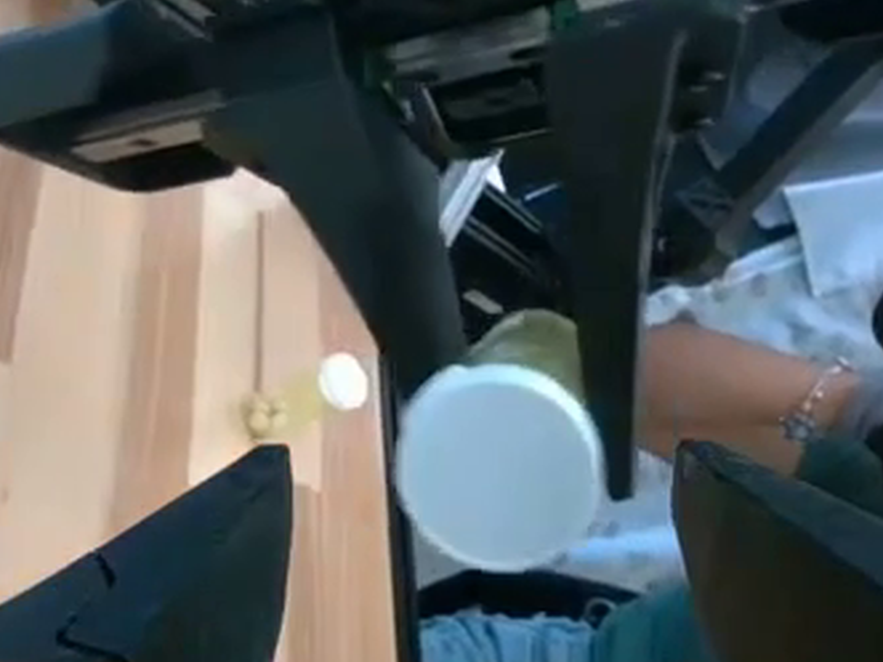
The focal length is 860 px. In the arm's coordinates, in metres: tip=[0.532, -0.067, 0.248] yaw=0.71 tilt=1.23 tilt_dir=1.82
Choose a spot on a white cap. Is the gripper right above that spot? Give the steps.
White cap: pixel (498, 445)
Going straight down, the gripper lands at: (484, 483)
Error right in the image ~ 0.000 m
Error up in the image ~ 0.004 m
Image right, in the arm's axes = (cos(yaw), sin(yaw)) = (cos(0.71), sin(0.71)) = (0.758, 0.652)
Image up, in the arm's axes = (-sin(yaw), cos(yaw)) = (-0.652, 0.758)
Move = error right * image right + error up * image up = 0.000 * (0.758, 0.652) + 0.004 * (-0.652, 0.758) = (-0.003, 0.003) m
New position = tip + move = (0.532, -0.067) + (-0.003, 0.003) = (0.529, -0.064) m
Distance to move = sqrt((-0.003)**2 + 0.003**2) = 0.004 m
Lined up (within 0.02 m)? 0.004 < 0.02, so yes
